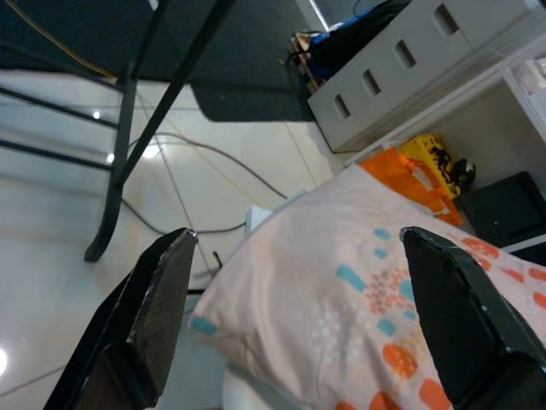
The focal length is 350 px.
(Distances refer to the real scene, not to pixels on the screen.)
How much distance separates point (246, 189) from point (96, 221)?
0.478 meters

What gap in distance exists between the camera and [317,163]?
57.21 inches

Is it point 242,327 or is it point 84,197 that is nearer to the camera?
point 242,327

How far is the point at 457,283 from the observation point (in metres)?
0.082

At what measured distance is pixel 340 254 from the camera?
418mm

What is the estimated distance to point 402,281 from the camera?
39.6 centimetres

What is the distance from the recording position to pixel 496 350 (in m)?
0.069

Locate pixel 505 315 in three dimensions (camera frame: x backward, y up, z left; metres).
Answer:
(-0.073, -0.024, -0.048)

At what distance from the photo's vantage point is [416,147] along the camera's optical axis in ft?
4.586

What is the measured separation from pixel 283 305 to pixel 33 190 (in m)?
0.702

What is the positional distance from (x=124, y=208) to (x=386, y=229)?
0.675 metres

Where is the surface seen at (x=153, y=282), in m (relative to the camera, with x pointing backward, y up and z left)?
(-0.080, -0.018, 0.028)

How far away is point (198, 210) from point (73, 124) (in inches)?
15.15

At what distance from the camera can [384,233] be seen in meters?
0.467

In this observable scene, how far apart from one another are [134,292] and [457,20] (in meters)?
1.366

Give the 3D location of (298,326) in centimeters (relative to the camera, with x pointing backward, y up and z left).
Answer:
(-36.3, -12.9, -2.2)

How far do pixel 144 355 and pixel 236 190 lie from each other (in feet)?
3.503

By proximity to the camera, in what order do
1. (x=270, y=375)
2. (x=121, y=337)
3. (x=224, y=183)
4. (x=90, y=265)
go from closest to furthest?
(x=121, y=337), (x=270, y=375), (x=90, y=265), (x=224, y=183)

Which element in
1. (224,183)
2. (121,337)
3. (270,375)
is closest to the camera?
(121,337)

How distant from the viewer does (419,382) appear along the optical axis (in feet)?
1.053

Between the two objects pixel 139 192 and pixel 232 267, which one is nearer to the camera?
pixel 232 267

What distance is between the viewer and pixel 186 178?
1038 mm
